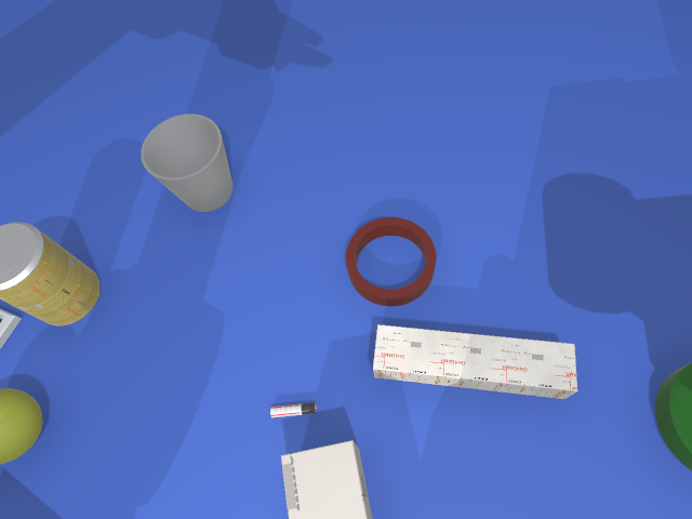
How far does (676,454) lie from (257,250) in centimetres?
45.3

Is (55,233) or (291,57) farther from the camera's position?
(291,57)

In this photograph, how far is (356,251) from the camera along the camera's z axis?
540 mm

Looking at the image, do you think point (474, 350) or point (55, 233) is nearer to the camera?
point (474, 350)

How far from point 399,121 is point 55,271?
428 millimetres

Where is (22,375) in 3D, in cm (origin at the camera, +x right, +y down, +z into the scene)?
(-34.8, 12.5, 53.5)

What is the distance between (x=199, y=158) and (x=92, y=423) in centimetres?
31.8

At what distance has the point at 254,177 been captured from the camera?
620mm

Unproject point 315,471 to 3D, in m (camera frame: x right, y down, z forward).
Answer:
(-0.024, 0.168, 0.395)

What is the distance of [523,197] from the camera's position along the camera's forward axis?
57.2 cm

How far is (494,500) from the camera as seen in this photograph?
441 millimetres

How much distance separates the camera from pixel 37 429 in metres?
0.482

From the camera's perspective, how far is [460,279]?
1.757 feet

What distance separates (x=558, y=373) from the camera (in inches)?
17.55

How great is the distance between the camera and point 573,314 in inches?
19.98

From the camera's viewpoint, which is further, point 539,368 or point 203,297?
point 203,297

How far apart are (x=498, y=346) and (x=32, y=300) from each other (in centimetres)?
45.2
